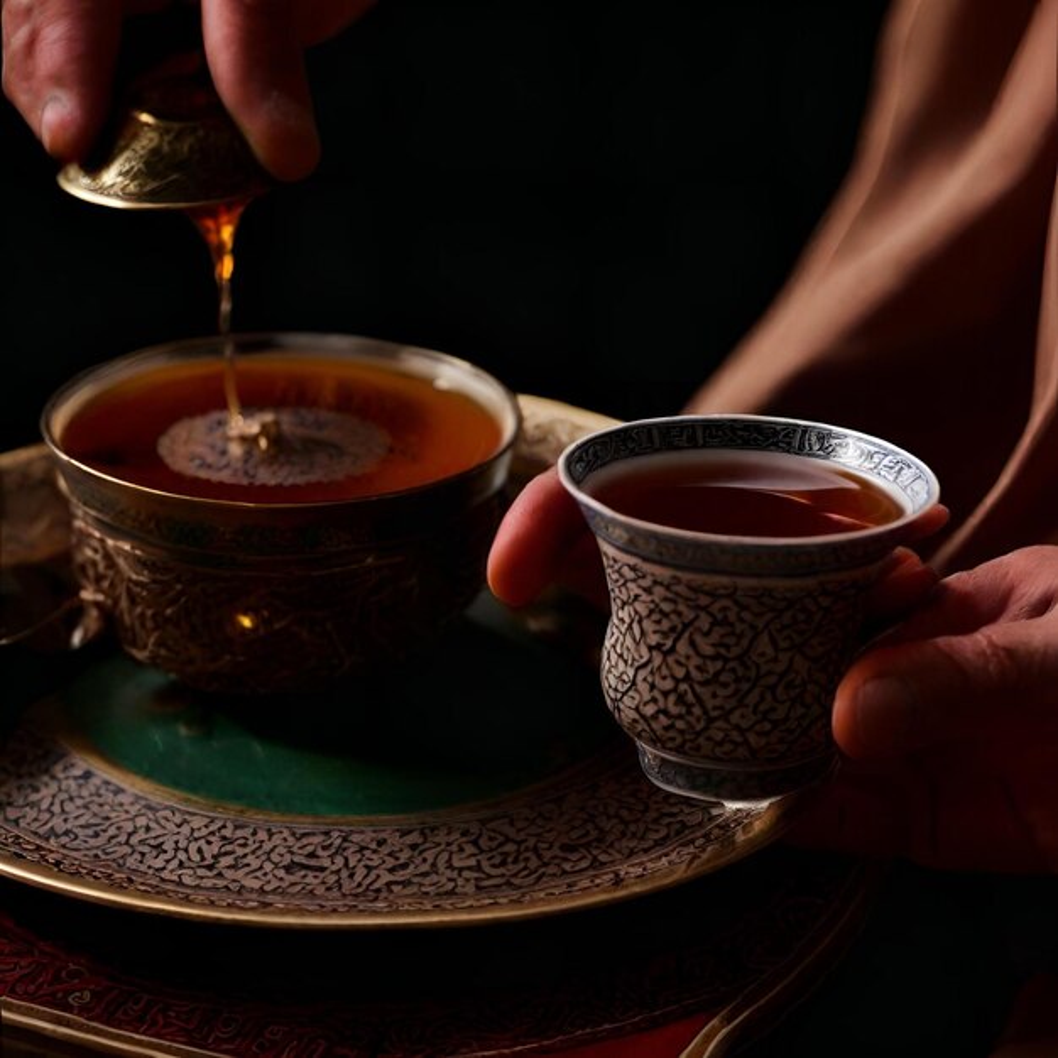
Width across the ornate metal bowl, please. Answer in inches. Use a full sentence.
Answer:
Width-wise, the ornate metal bowl comes in at 4.0 in.
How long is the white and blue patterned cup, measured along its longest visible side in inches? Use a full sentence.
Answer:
The object referred to as the white and blue patterned cup is roughly 3.2 in long.
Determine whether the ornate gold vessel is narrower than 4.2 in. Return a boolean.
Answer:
True
